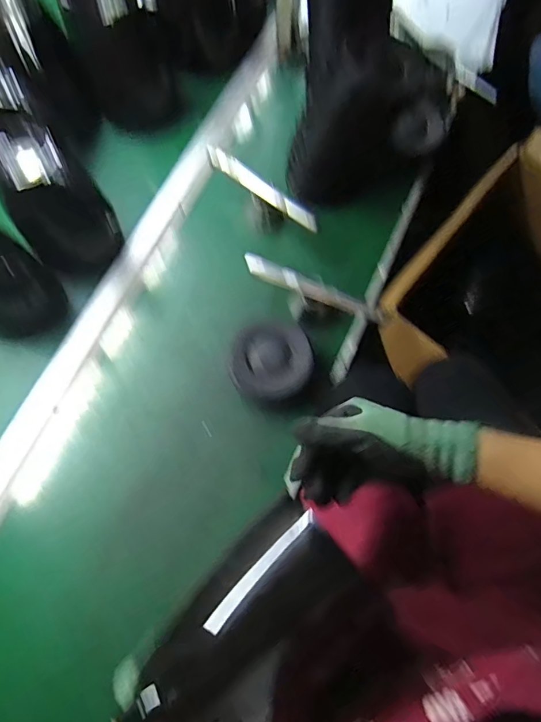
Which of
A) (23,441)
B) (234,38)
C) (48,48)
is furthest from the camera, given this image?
(234,38)

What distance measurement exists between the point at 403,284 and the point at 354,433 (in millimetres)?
357

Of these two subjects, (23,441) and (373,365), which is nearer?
(23,441)

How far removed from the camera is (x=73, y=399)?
64.5cm

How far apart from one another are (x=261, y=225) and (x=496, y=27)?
0.617 m

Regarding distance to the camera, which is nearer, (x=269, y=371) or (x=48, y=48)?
(x=269, y=371)

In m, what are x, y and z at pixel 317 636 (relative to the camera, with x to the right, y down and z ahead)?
(0.040, 0.234, 0.390)

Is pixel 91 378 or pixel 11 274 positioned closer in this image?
pixel 11 274

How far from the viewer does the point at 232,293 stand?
70.3 cm

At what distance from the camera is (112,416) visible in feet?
2.105

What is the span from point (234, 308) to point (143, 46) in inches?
16.98

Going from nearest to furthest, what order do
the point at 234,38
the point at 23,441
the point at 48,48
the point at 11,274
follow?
1. the point at 11,274
2. the point at 23,441
3. the point at 48,48
4. the point at 234,38

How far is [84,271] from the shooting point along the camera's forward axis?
2.258 feet

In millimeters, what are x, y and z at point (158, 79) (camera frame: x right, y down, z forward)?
(-181, -454, 741)

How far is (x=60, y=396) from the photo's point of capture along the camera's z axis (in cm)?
64.4

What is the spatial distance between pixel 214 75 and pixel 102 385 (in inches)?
22.30

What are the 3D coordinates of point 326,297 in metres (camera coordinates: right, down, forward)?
(0.079, -0.088, 0.642)

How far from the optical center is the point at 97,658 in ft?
1.788

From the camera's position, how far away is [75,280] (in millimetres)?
707

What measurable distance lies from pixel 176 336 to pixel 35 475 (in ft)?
0.874

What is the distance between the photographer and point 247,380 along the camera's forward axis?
0.627 meters

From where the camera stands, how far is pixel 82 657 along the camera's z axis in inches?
21.41

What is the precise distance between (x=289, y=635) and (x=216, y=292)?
475 mm
